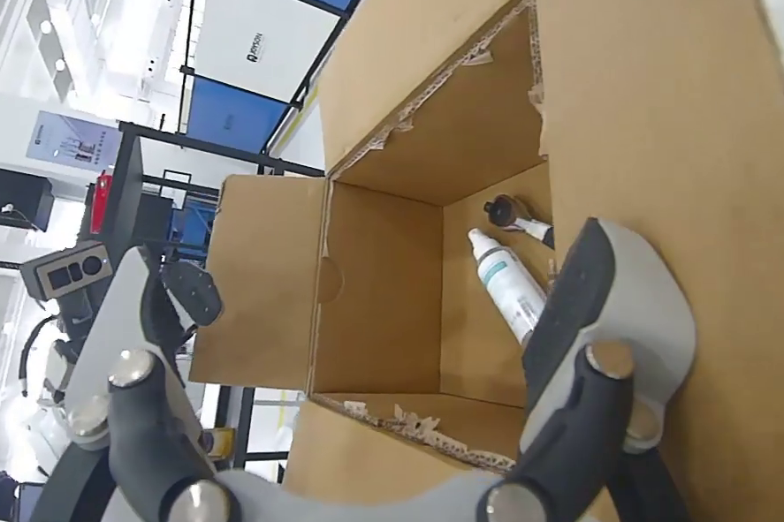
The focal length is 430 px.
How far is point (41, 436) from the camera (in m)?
0.36
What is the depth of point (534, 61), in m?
0.27
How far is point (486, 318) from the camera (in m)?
0.43
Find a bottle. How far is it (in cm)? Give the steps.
Location: (510, 278)
Edge pixels: (488, 293), (526, 269)
Size in pixels = √((526 − 488)² + (293 − 269)²) = 45 px
Physical size ≈ 3.9 cm
Distance from the camera = focal length × physical size / size in pixels = 430 × 3.9 / 45 = 37.3 cm
